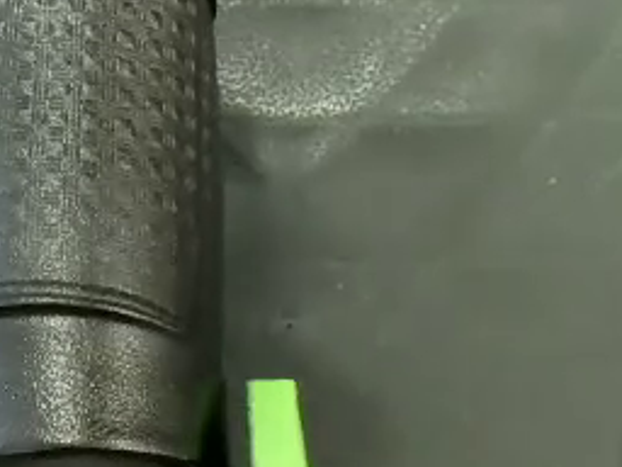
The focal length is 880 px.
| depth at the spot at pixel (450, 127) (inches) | 8.5 |
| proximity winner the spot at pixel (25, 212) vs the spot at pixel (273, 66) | spot at pixel (25, 212) |
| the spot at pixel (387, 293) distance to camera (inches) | 8.7 |
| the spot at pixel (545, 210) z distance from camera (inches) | 8.8 |
